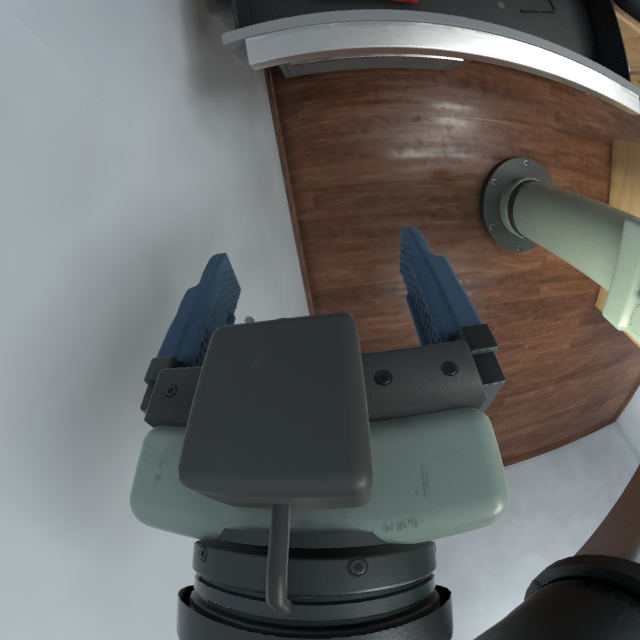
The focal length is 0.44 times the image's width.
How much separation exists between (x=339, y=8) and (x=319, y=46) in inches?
5.53

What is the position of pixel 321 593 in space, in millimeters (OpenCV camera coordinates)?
(0, 46, 32)

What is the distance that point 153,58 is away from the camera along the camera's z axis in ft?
0.630

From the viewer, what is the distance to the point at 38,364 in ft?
0.357

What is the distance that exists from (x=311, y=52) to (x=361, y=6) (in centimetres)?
15.9

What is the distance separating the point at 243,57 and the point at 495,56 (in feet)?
0.951

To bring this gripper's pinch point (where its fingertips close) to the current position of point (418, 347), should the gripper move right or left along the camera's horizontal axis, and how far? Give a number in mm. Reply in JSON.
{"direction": "right", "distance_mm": 30}

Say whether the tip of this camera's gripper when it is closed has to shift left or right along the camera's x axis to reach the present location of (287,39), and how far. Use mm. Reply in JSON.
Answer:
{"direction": "left", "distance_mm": 29}

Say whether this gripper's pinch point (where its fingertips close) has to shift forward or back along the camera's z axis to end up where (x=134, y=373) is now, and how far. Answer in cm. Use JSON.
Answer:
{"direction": "forward", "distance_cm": 4.8}

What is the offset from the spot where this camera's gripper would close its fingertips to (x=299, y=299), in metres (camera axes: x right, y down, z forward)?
(-0.078, -0.047, 0.961)

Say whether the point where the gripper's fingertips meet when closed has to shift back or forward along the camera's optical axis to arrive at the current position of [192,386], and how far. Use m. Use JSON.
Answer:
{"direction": "back", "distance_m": 0.079}

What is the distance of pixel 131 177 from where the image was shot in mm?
203

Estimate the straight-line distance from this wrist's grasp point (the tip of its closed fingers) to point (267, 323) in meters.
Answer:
0.103

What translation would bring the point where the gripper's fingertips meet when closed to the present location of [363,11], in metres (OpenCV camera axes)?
(0.046, -0.274, 0.005)

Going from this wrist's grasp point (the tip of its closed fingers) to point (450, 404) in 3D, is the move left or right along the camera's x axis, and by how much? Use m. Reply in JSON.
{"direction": "right", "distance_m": 0.034}

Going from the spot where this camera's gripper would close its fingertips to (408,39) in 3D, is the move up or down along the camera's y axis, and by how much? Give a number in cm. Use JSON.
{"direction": "up", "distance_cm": 25.0}

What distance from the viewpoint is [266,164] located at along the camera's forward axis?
753mm

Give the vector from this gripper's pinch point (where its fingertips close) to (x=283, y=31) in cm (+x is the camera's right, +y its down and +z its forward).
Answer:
(-3.4, -25.5, 2.3)

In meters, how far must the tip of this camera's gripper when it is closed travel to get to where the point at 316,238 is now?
1.124

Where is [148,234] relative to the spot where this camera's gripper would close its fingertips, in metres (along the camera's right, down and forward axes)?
(-0.166, -0.050, 0.081)
